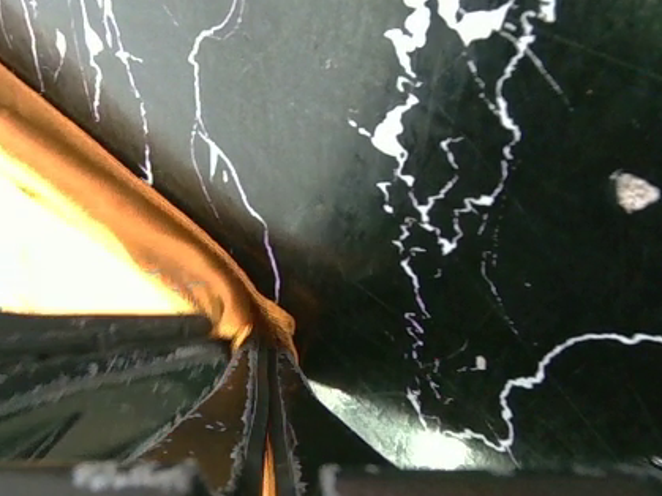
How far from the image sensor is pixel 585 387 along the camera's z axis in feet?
0.30

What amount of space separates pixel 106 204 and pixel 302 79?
0.08 m

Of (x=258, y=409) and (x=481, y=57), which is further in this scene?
(x=258, y=409)

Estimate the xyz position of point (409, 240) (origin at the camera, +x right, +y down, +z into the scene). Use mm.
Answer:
(13, -1, 106)

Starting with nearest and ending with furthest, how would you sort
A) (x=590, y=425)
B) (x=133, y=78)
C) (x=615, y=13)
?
(x=615, y=13), (x=590, y=425), (x=133, y=78)

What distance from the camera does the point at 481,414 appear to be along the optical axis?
11.0 centimetres

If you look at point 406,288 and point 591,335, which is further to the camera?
point 406,288

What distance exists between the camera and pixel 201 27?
0.401 ft

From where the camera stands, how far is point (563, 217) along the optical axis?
84 mm

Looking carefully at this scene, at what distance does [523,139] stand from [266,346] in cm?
7.8

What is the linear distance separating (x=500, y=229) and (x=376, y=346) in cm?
4.1

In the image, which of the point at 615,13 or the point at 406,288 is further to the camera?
the point at 406,288

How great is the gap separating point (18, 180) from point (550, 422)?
0.16m

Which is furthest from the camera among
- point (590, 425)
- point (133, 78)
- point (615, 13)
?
point (133, 78)

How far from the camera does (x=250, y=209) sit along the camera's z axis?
136 mm

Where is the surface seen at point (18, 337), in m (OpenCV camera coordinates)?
(-0.059, 0.017, 0.111)

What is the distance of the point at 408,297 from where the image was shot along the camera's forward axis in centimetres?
11.1

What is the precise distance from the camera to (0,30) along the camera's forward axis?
0.20 m

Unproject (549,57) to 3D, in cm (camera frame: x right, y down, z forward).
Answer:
(2.6, -2.3, 7.7)

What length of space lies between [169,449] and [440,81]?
6.3cm

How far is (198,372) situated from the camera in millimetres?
134

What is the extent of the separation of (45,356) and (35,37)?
113mm

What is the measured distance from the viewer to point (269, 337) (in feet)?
0.47
